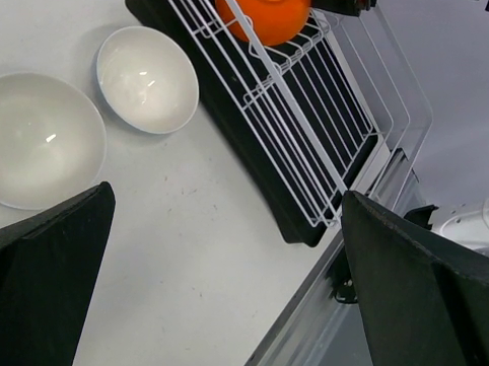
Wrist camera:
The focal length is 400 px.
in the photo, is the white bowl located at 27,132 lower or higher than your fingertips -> higher
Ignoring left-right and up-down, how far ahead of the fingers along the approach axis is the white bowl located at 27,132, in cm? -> 15.4
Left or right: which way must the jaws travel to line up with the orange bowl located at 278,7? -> right
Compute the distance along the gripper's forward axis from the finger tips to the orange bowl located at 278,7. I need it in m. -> 0.321
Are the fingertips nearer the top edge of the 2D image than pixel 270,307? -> yes
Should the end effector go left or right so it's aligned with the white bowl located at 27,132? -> left
